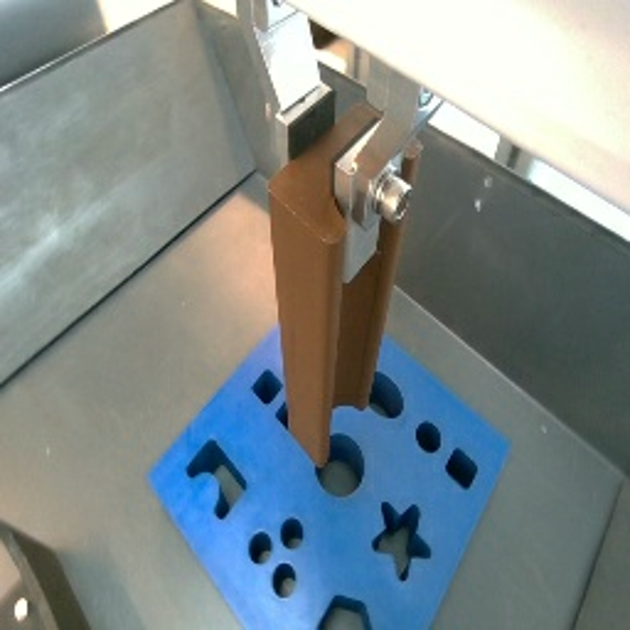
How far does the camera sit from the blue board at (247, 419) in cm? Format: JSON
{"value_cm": 35.9}
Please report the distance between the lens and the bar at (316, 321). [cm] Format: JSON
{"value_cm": 15.0}
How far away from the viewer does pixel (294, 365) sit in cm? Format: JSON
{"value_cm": 18.5}
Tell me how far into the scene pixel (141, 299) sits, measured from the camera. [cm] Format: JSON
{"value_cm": 49.1}
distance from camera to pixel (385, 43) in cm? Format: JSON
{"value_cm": 8.5}
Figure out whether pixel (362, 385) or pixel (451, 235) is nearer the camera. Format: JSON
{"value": "pixel (362, 385)"}
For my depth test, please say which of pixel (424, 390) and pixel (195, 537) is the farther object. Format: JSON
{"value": "pixel (424, 390)"}
